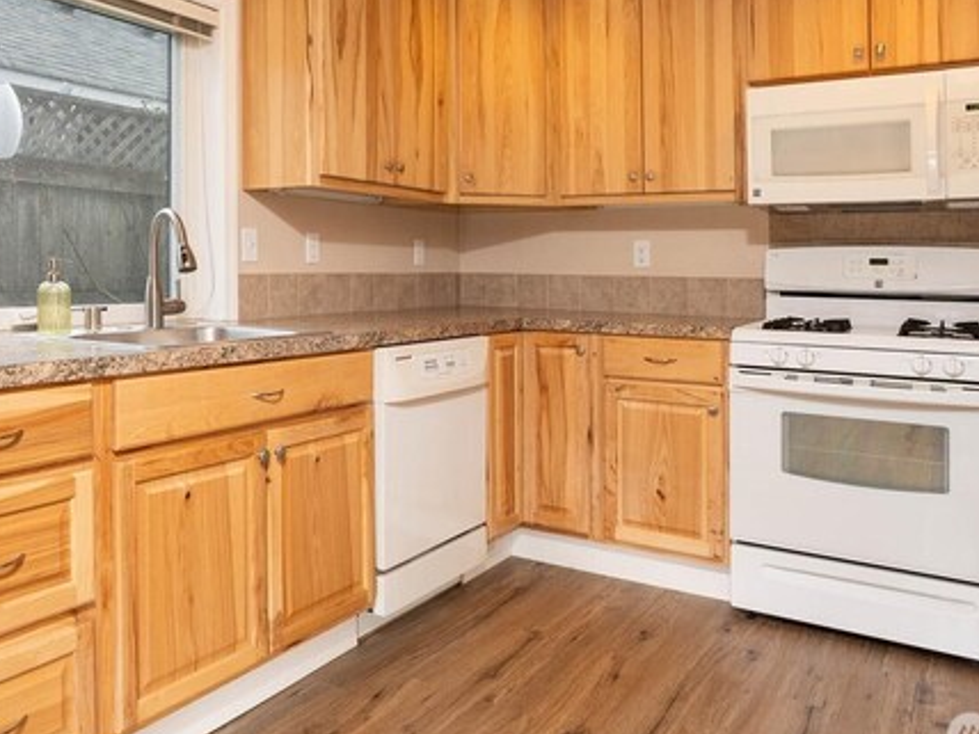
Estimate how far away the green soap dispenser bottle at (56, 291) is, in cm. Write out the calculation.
Opposite edges: (54, 258), (54, 334)
Actual size ≈ 19.4 cm
Apparent size = 334 − 258 = 76 px
Focal length ≈ 850 px
Depth = focal length × actual size ÷ apparent size = 850 × 19.4 ÷ 76 = 217.0 cm
